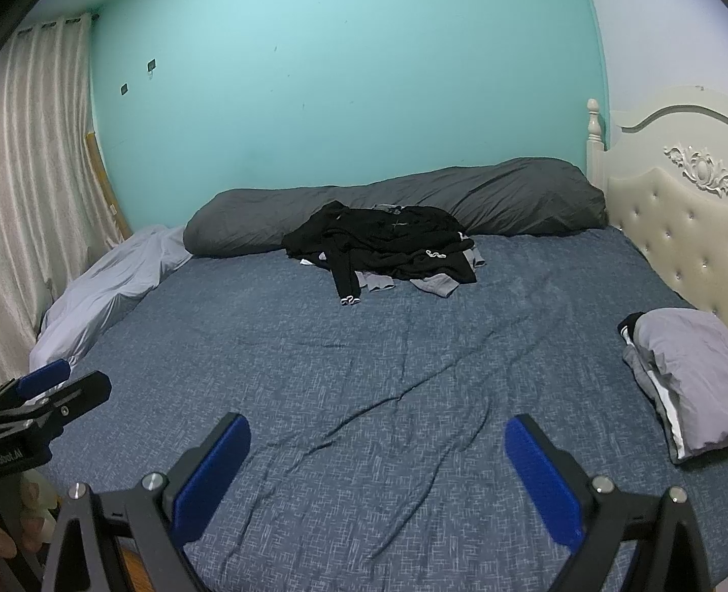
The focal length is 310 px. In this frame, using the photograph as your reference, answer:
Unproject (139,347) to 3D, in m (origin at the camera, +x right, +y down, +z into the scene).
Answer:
(-0.725, 0.144, 0.801)

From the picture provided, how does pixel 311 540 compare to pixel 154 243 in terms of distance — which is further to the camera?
pixel 154 243

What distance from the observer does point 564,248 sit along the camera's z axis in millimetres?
928

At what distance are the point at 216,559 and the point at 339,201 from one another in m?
1.215

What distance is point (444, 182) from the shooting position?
3.789 ft

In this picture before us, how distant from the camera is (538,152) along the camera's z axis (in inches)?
44.74

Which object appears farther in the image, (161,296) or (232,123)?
(232,123)

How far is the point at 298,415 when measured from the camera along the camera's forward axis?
1.798 feet

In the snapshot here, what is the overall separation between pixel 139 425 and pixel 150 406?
59mm

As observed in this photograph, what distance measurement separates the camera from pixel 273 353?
0.707m

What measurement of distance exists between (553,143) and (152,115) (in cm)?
213.2

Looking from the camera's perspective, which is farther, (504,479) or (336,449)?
(336,449)

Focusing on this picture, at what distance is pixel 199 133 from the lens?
1.346m

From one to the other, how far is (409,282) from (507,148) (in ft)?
2.749

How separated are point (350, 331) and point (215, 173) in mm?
1291

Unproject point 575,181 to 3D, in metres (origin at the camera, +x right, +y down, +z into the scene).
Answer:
(0.800, -0.467, 0.937)

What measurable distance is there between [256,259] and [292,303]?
430 millimetres

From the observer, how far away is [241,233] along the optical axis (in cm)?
123.4

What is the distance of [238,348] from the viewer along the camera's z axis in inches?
29.30

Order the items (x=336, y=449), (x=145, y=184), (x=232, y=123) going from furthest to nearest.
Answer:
1. (x=145, y=184)
2. (x=232, y=123)
3. (x=336, y=449)

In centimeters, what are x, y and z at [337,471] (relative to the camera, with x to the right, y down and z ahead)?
(-4.5, 27.7, 43.9)

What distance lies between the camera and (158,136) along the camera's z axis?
4.477ft

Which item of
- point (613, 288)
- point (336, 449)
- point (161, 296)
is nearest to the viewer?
point (336, 449)
